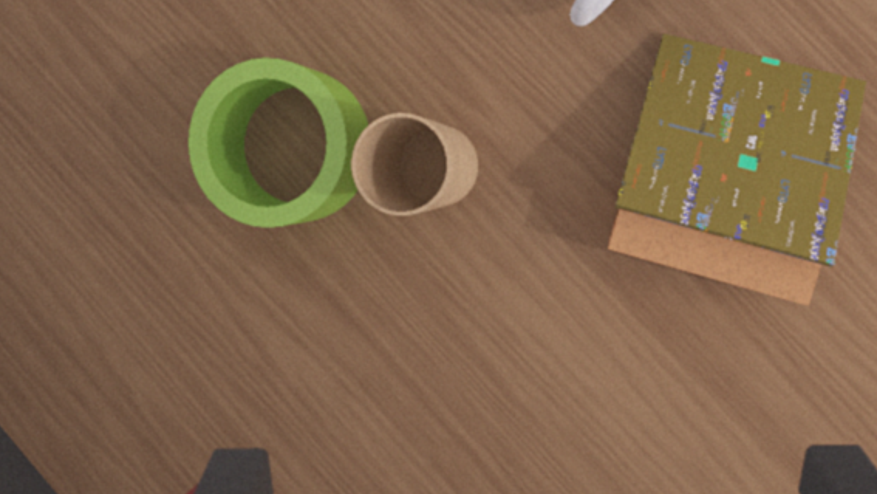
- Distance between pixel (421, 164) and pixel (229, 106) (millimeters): 123 millimeters
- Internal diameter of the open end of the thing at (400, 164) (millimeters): 49 millimeters
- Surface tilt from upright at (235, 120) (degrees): 0°
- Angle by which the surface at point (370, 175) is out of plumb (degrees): 0°
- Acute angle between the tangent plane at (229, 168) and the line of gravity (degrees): 0°
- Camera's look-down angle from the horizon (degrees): 76°
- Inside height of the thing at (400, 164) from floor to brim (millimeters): 87 millimeters
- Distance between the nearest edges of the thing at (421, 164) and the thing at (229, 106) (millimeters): 19 millimeters
